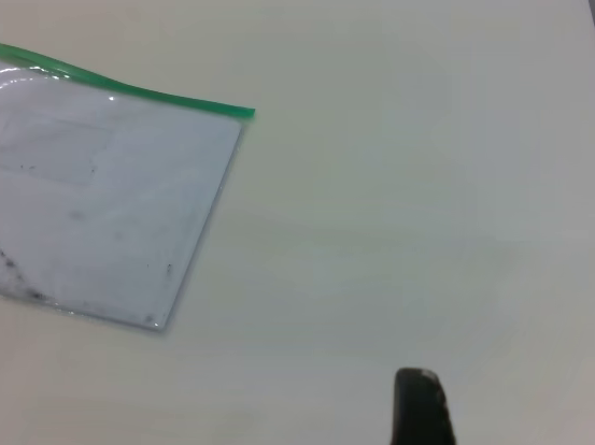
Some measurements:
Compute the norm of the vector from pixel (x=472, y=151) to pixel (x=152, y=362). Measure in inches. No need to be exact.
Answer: 13 in
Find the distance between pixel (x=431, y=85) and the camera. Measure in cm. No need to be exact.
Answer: 65 cm
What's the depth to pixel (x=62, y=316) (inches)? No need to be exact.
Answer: 20 in
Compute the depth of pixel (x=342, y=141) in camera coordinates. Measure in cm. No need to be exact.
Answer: 61 cm
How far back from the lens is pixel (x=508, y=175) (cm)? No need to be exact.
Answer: 59 cm
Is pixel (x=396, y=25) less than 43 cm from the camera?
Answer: no
